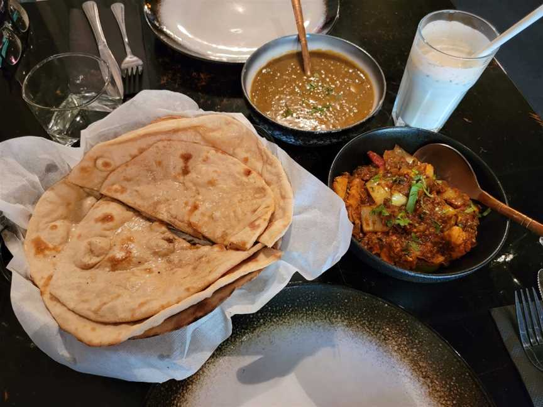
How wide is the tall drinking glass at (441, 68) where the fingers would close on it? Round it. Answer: 0.07 m
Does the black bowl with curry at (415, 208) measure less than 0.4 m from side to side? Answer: yep
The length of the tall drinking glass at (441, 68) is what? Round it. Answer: 0.13 m
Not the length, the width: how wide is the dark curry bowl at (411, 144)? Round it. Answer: 0.17 m
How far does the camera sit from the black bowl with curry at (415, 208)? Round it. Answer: 0.56 m
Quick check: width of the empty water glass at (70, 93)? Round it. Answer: 0.09 m
